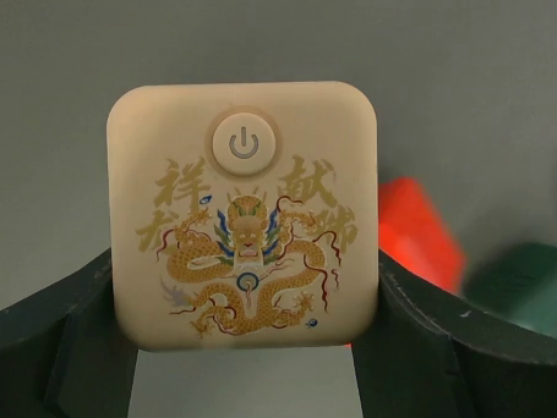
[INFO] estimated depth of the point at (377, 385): 11.1cm
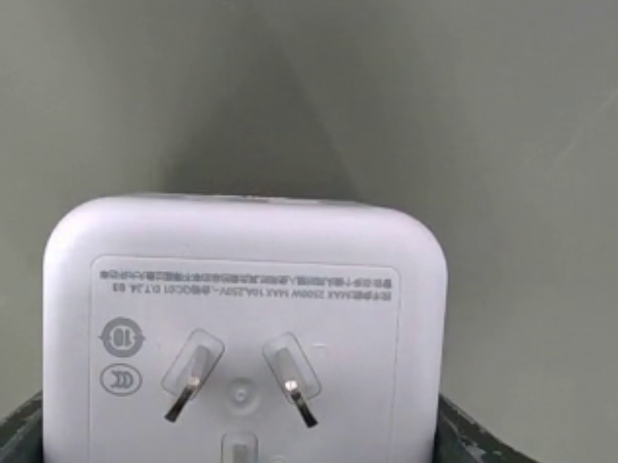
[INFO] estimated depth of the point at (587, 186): 16.2cm
